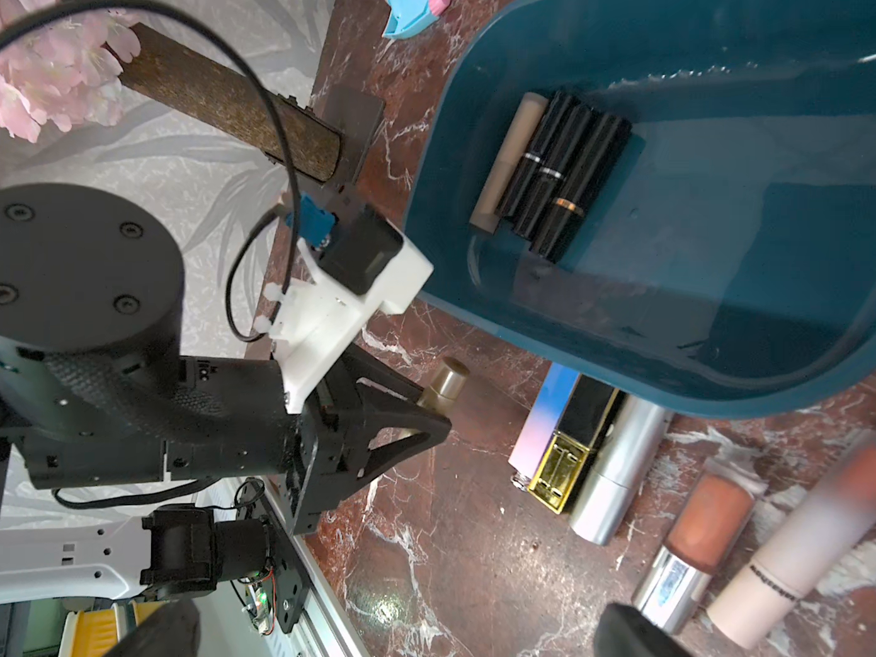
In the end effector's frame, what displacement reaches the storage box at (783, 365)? right: 0.166 metres, up: 0.012 metres, forward: 0.104 metres
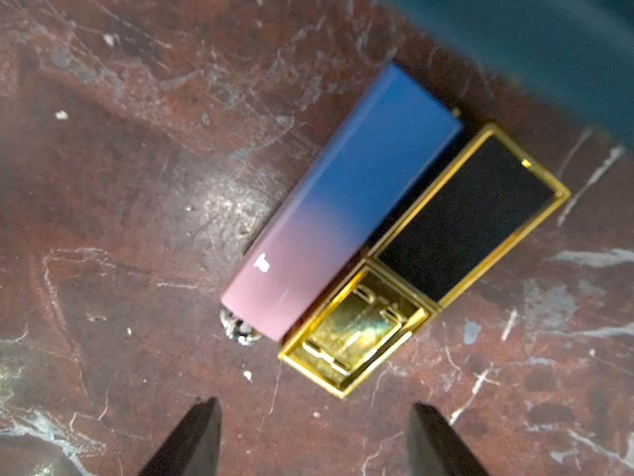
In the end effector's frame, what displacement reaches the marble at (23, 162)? left: 0.086 metres, up: 0.050 metres, forward: 0.041 metres
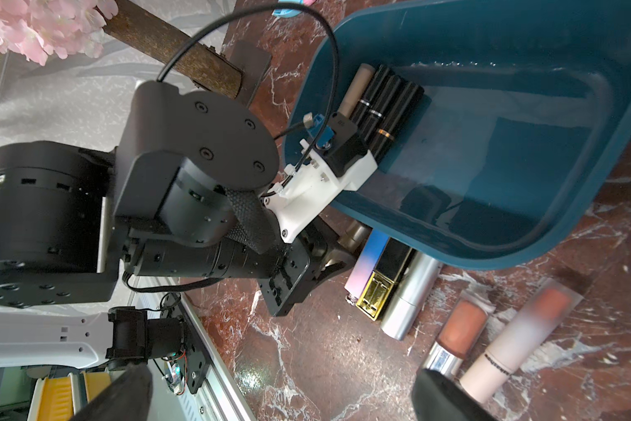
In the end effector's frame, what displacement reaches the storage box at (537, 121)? right: 0.189 metres, up: 0.057 metres, forward: 0.154 metres
